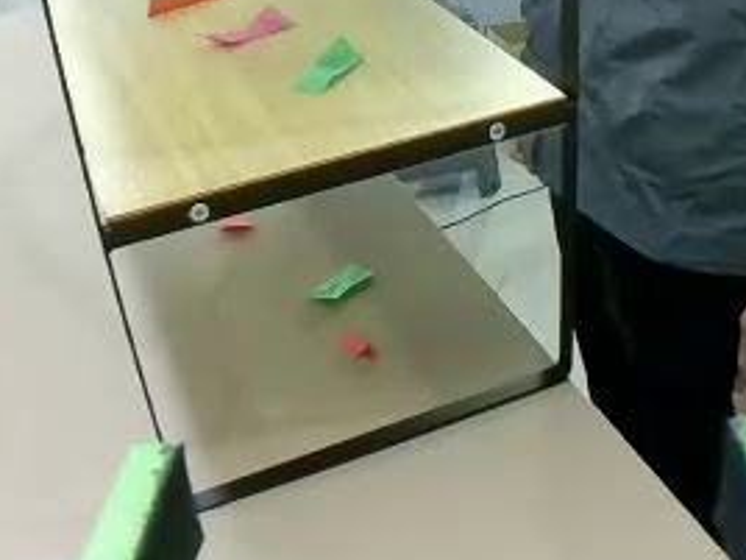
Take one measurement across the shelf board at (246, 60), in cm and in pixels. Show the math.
Real size: about 20.1 cm
Endpoints: (70, 105), (445, 11)
Apparent size = sqrt((445 - 70)^2 + (105 - 11)^2) = 387 px
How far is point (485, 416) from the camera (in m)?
0.498
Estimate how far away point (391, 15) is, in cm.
53.4
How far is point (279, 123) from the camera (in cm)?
42.9
